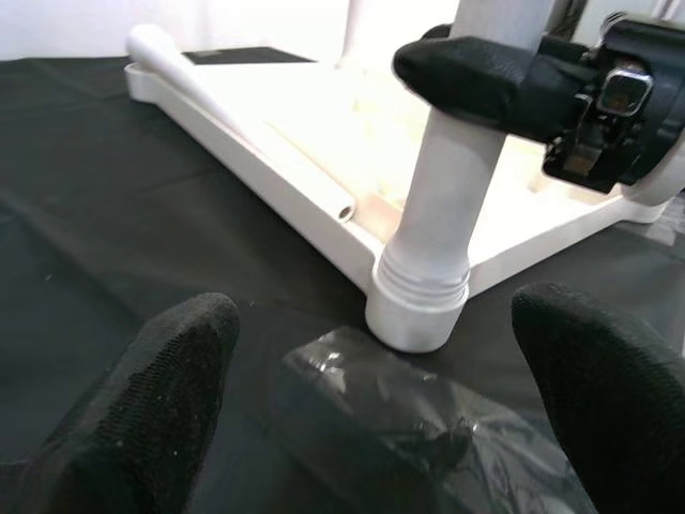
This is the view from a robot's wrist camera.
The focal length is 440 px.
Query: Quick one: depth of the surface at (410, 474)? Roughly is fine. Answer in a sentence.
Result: The range from the camera to the surface at (410, 474) is 0.20 m.
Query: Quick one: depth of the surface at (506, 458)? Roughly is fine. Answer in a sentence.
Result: The range from the camera to the surface at (506, 458) is 0.21 m.
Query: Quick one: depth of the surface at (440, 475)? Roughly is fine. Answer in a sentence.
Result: The range from the camera to the surface at (440, 475) is 0.20 m.
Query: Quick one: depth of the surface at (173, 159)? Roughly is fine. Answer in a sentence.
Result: The range from the camera to the surface at (173, 159) is 0.41 m.
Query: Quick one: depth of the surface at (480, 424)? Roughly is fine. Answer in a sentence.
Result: The range from the camera to the surface at (480, 424) is 0.23 m.
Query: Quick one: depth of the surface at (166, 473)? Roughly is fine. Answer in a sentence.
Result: The range from the camera to the surface at (166, 473) is 0.07 m.
